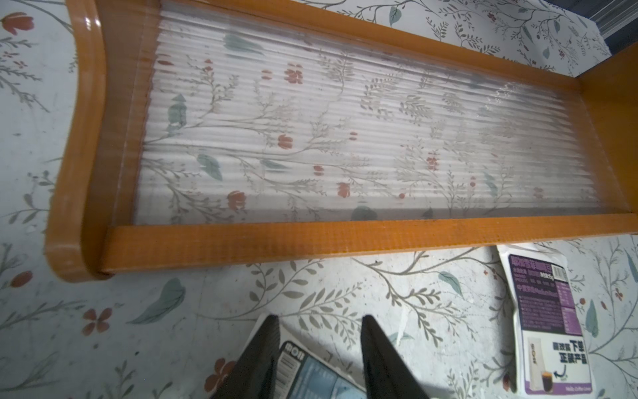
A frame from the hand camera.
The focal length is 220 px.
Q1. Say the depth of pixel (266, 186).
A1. 15.4 centimetres

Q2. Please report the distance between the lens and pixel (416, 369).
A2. 15.2 centimetres

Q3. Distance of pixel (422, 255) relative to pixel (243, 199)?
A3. 14.1 centimetres

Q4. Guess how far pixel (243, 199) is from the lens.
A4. 14.7 centimetres

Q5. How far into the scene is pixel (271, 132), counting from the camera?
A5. 16.5 centimetres

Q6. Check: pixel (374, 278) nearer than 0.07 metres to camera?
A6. no

